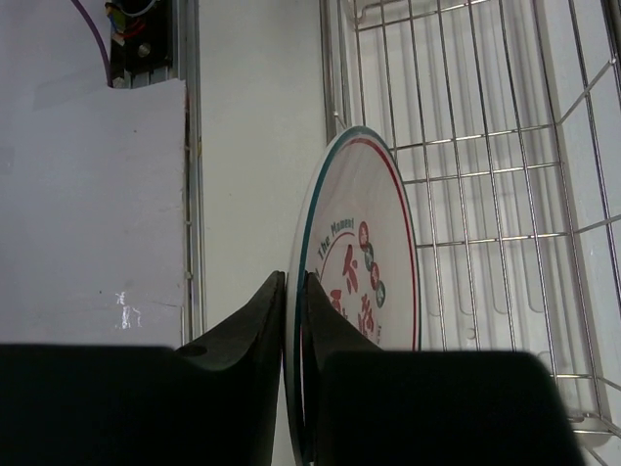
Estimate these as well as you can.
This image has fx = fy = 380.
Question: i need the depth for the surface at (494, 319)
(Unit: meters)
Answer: 0.33 meters

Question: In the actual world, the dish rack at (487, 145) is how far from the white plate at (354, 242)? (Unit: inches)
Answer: 9 inches

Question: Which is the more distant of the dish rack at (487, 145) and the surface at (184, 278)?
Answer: the surface at (184, 278)

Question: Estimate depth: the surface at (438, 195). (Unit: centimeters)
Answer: 37 centimeters

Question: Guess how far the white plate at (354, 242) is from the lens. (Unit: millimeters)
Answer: 200 millimeters

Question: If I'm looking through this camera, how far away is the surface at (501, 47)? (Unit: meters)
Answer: 0.37 meters

